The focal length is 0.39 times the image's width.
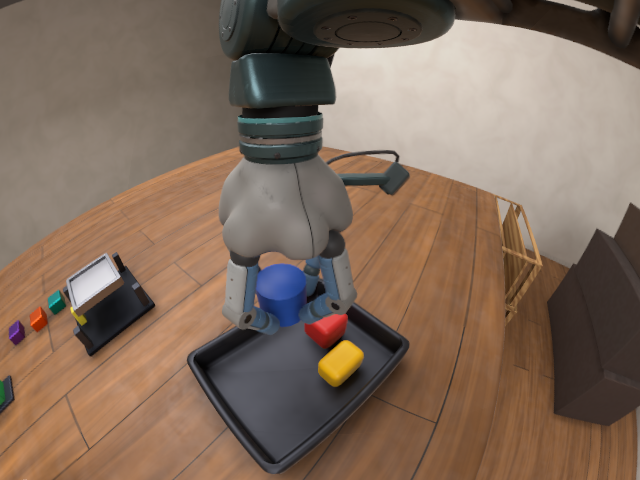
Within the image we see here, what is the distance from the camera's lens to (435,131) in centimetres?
205.1

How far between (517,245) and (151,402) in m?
1.499

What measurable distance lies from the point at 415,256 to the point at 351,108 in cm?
235.2

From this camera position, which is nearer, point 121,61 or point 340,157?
point 340,157

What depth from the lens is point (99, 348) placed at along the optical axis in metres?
0.291

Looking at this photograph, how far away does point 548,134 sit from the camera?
4.574ft

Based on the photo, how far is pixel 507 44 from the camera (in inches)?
47.72

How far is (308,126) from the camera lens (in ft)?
0.459

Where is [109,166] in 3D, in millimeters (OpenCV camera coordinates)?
(-2802, -978, 2353)

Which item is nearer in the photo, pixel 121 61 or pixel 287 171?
pixel 287 171

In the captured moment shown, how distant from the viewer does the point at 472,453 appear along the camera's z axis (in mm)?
202

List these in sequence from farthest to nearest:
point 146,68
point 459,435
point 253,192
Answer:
1. point 146,68
2. point 459,435
3. point 253,192

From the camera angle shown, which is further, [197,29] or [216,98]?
[216,98]

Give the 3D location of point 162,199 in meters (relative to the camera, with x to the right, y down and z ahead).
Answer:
(-0.578, -0.149, 0.775)

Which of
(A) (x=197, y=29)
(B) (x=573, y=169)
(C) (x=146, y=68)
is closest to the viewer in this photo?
(B) (x=573, y=169)

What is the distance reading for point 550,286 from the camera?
4.976 ft

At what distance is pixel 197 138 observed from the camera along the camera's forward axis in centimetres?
344.1

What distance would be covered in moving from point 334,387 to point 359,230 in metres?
0.421

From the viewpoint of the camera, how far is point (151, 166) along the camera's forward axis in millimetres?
2935

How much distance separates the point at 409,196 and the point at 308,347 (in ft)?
2.209

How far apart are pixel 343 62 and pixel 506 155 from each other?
6.199ft

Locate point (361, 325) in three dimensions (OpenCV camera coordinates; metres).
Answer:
(0.066, 0.137, 0.376)

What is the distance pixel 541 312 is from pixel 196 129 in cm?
480.9
